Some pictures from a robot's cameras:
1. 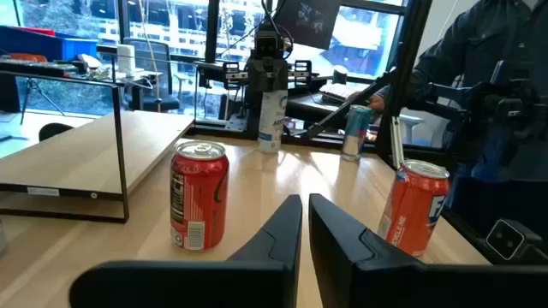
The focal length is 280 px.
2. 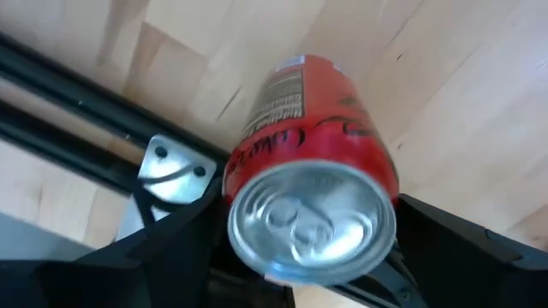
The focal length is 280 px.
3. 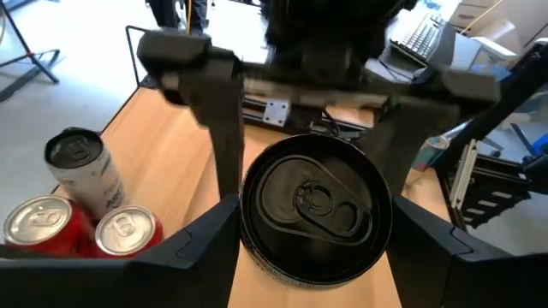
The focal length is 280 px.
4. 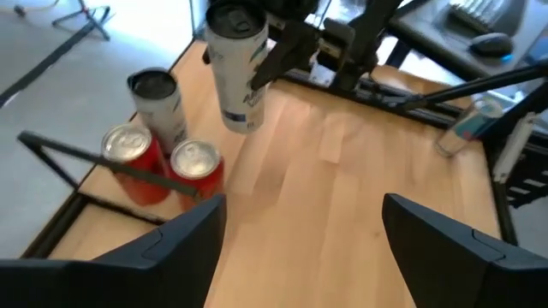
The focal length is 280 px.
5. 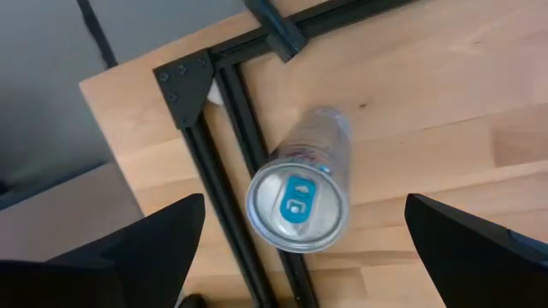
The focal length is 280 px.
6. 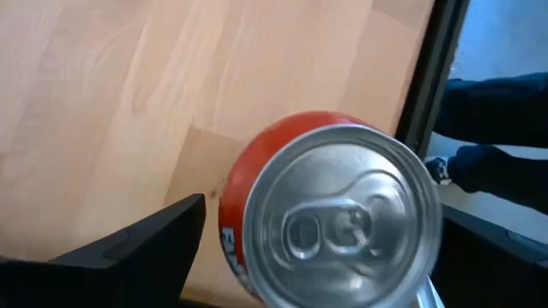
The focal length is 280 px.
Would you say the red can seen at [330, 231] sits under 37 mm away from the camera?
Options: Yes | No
No
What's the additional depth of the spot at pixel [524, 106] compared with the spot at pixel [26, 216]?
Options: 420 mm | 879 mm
420 mm
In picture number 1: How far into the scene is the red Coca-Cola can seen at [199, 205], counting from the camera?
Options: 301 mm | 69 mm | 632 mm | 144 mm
301 mm
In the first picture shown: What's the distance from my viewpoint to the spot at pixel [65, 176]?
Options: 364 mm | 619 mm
364 mm
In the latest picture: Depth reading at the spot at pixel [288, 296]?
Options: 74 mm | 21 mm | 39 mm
74 mm
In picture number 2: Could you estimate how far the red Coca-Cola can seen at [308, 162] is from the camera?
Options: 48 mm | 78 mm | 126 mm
78 mm
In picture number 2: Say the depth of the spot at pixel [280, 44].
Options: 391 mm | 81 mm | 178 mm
178 mm
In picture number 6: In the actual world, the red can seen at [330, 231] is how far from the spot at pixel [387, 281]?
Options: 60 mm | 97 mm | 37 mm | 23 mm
23 mm
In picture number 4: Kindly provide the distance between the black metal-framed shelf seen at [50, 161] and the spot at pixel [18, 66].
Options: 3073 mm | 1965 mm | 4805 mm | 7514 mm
1965 mm
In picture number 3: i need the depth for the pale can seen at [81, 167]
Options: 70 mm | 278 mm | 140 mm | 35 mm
278 mm
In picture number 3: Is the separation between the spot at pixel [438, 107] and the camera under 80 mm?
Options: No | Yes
No
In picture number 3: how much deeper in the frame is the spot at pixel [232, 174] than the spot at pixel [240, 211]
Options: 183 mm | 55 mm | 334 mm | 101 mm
55 mm
